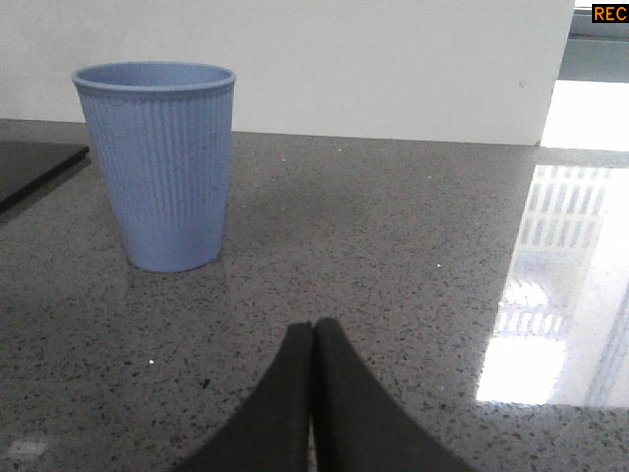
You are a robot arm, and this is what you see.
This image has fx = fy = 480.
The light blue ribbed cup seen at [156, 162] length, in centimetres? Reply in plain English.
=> Best guess, 12.2cm.
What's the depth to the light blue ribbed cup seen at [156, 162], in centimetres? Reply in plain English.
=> I'd say 24.1cm.
